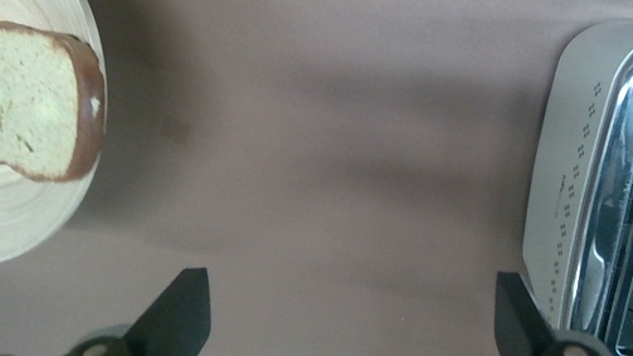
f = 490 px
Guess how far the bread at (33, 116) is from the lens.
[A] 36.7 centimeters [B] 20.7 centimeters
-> [A] 36.7 centimeters
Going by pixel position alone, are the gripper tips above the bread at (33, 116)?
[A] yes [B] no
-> [B] no
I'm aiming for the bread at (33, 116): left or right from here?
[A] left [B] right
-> [A] left
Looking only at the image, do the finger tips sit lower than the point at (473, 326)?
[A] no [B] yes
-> [A] no
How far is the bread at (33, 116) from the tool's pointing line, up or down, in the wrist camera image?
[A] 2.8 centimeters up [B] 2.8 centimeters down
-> [A] 2.8 centimeters up
